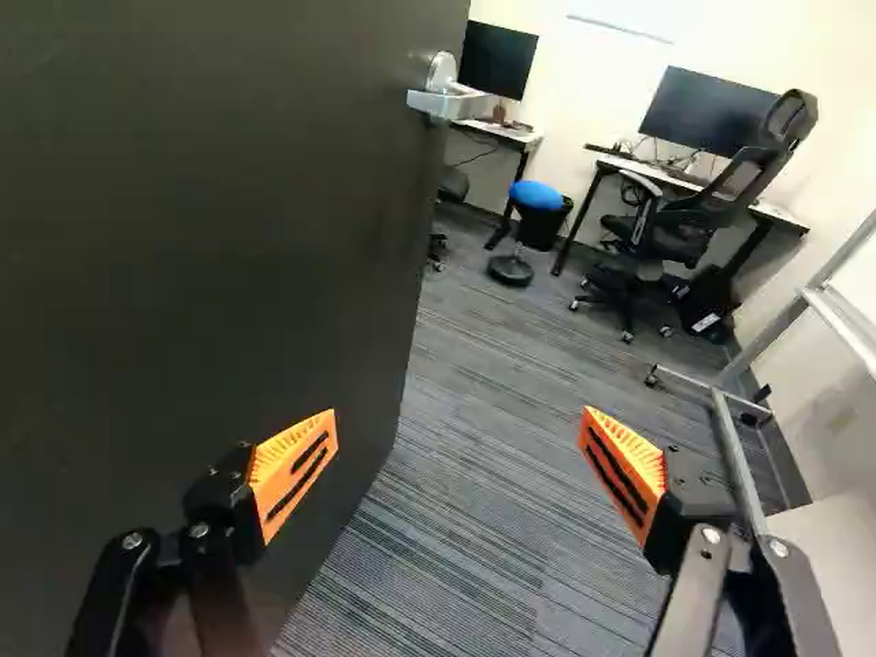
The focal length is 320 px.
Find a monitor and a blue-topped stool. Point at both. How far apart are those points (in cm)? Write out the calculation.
Monitor: pixel (706, 108), depth: about 179.0 cm
Blue-topped stool: pixel (537, 196), depth: about 176.9 cm
Offset in the image plane: about 110.9 cm
Depth offset = 179.0 - 176.9 = 2.1 cm
Distance = sqrt(offset in the image plane^2 + depth offset^2) = sqrt(110.9^2 + 2.1^2) = 110.9 cm
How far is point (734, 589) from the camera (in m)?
0.100
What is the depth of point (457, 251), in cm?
240.5
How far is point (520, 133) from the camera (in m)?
2.203
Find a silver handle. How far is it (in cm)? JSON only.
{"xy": [446, 97], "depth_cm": 36.1}
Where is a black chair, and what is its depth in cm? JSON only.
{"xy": [664, 225], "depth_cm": 164.7}
